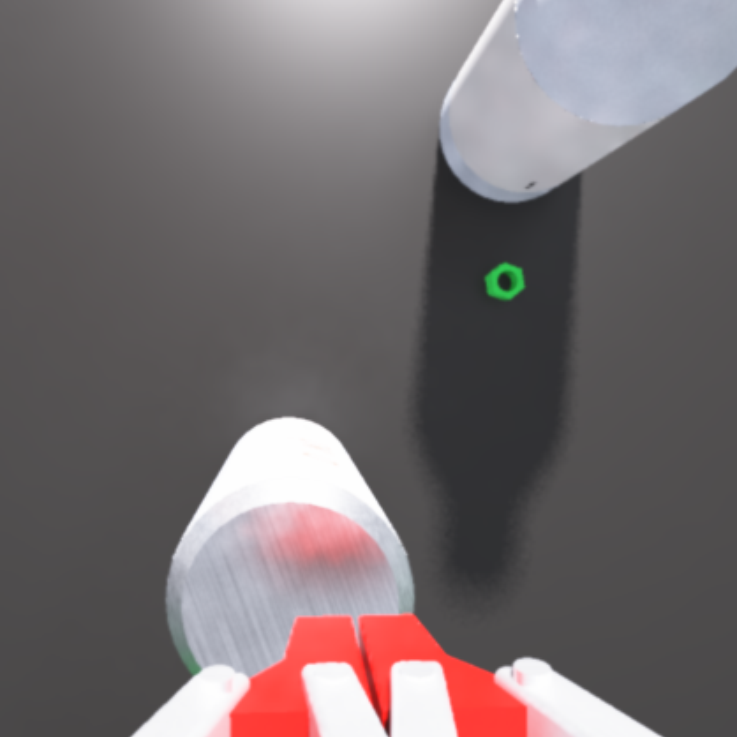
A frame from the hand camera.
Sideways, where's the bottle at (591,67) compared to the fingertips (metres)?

0.064 metres to the right.

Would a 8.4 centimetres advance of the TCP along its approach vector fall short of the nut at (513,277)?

Yes.

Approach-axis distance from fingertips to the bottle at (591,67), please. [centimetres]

5.3 centimetres.

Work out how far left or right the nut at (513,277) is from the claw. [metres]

0.081 metres to the right.

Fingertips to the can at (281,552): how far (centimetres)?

2.7 centimetres.

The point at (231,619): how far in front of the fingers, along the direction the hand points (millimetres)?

21 millimetres.

